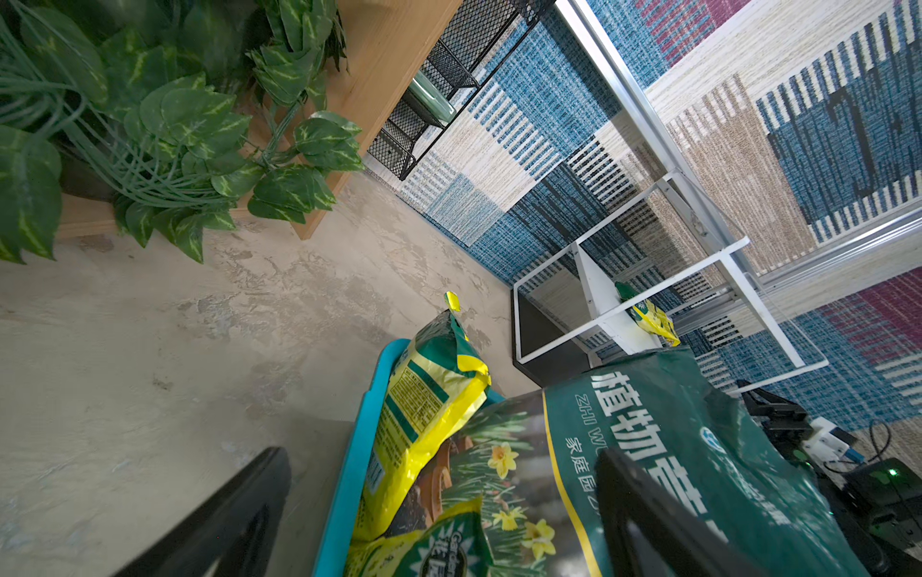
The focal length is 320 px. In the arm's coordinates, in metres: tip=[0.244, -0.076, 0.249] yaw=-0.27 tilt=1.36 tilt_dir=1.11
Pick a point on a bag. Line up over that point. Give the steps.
Bag: pixel (440, 377)
Spot straight below the gripper: (213, 566)
Error right in the picture ≈ 0.066 m
Error up in the picture ≈ 0.089 m
Picture right, in the arm's axes = (cos(yaw), sin(yaw)) = (cos(-0.27), sin(-0.27)) = (0.964, -0.267)
Picture up, in the arm's axes = (-sin(yaw), cos(yaw)) = (0.267, 0.964)
Move = error right · picture right + error up · picture up = 0.066 · (0.964, -0.267) + 0.089 · (0.267, 0.964) = (0.087, 0.068) m
Goal = tip + move = (0.244, -0.076) + (0.087, 0.068) = (0.331, -0.008) m
Length of the move = √(0.087² + 0.068²) = 0.110 m
Lined up before moving (within 0.02 m)? 0.110 ≥ 0.02, so no
